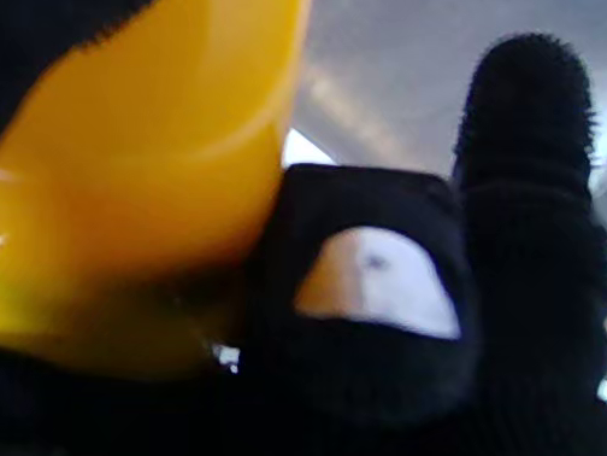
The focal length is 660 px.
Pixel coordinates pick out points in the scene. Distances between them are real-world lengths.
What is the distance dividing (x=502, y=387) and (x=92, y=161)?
0.06 meters

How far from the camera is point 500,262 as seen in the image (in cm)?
11.5

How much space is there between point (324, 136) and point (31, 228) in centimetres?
37.8

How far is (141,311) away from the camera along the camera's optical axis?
99mm

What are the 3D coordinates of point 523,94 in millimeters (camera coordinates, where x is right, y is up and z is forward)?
(40, 25, 135)

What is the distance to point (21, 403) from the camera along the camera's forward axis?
0.334ft

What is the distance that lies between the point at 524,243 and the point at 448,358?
38mm

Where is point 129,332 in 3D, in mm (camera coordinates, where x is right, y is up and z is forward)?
(-27, -16, 102)

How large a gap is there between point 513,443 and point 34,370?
7.1cm

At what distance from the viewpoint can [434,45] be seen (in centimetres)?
43.7

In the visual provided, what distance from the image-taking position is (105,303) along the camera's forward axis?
0.10m

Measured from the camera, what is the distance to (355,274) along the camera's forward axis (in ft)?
0.28

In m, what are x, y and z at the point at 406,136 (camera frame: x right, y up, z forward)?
(0.063, 0.060, 0.450)

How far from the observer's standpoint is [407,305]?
0.09 metres

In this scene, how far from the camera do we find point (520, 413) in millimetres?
100

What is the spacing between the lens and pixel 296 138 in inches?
17.83
